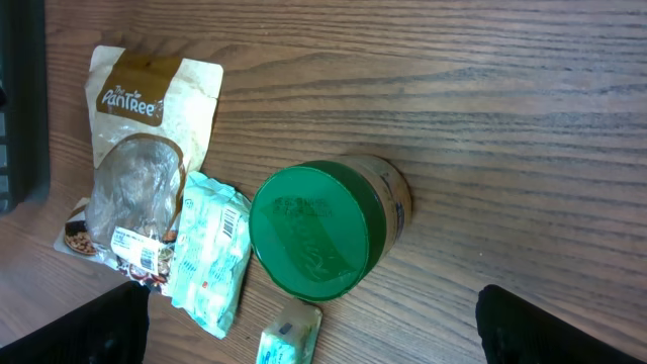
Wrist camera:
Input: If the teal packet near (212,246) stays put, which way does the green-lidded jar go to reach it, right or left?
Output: left
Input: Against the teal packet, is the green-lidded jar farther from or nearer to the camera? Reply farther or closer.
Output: closer
